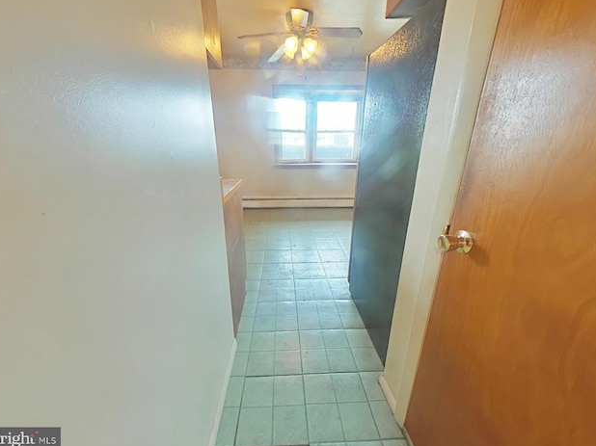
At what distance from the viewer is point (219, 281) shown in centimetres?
125

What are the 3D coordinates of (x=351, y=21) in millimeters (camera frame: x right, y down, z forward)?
(595, -2247, 2843)

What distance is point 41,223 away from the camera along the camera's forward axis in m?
0.35

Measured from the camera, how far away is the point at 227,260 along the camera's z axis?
146 centimetres

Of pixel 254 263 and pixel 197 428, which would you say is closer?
pixel 197 428

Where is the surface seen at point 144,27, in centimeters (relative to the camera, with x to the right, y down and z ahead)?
(-37, -47, 60)

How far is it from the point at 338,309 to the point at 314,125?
10.9 ft

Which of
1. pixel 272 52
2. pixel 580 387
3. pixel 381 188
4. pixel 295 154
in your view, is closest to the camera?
pixel 580 387

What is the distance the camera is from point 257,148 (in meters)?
4.32

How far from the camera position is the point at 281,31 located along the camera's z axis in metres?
3.05

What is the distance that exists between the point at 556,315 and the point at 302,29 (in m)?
2.99

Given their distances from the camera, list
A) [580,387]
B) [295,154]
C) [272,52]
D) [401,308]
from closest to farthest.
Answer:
[580,387] < [401,308] < [272,52] < [295,154]

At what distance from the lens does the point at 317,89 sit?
410 centimetres

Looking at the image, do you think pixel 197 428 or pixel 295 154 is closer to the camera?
pixel 197 428

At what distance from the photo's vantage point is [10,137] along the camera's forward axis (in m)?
0.31

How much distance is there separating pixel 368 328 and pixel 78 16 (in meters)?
1.90

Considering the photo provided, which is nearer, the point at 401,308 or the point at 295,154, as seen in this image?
the point at 401,308

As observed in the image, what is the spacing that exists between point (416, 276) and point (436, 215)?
28 centimetres

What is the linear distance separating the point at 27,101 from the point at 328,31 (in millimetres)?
2866

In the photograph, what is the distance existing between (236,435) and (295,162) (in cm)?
394

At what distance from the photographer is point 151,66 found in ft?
2.07

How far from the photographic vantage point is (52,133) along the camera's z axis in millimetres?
359

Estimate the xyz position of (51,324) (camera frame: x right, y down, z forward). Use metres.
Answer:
(-0.35, 0.14, 0.36)
